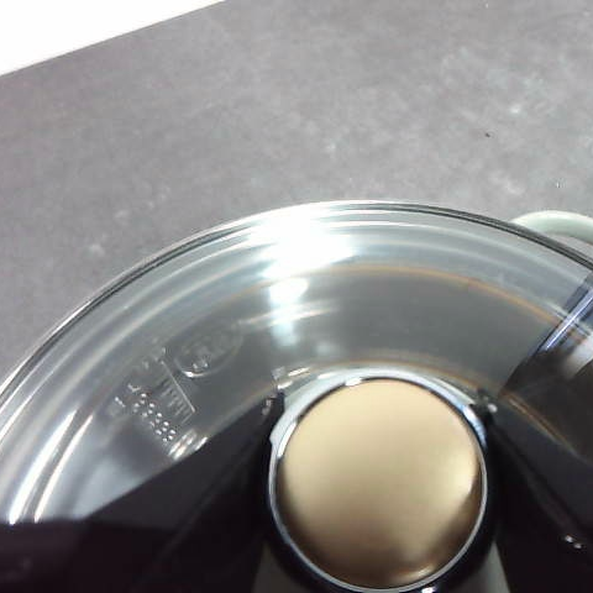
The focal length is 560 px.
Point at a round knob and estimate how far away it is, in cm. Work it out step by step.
Location: (382, 478)
Edge pixels: (277, 483), (483, 483)
Apparent size = 483 - 277 = 206 px
True size ≈ 3.7 cm
Distance from the camera = focal length · true size / apparent size = 560 · 3.7 / 206 = 10.1 cm
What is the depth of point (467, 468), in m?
0.102
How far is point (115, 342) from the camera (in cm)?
18.8
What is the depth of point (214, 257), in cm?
20.3
